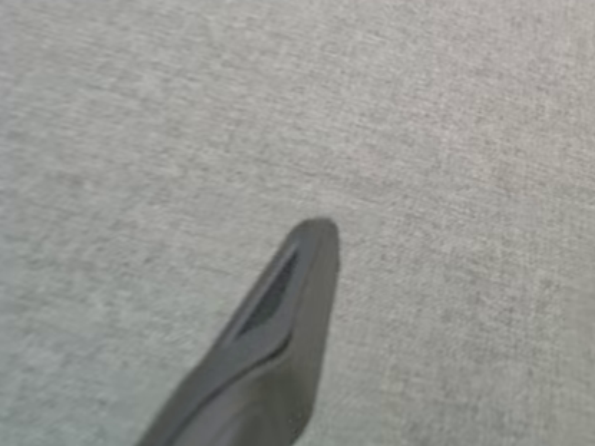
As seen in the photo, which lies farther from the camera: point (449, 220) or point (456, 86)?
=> point (456, 86)
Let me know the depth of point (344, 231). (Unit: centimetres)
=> 15.2 cm
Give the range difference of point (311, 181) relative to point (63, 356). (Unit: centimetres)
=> 2.6 cm
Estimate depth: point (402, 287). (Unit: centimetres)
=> 14.5 cm
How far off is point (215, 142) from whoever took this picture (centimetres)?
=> 16.3 cm
